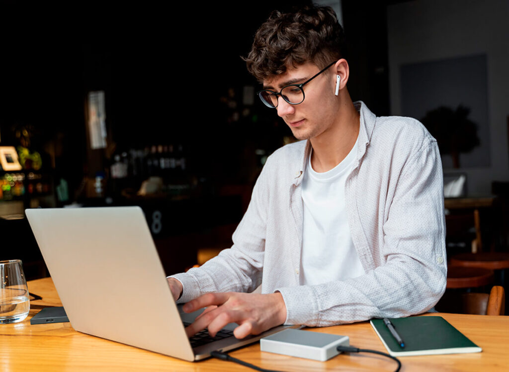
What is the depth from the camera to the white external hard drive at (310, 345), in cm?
82.6
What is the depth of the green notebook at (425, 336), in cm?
85.8
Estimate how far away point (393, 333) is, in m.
0.87
